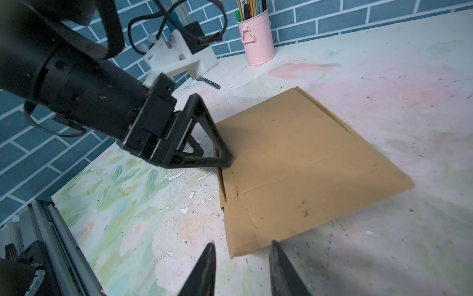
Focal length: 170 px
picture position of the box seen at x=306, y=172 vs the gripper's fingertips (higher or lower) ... higher
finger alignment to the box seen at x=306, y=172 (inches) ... right 2.5 and up 0.1
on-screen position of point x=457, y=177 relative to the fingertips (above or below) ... above
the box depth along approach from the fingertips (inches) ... 2.9
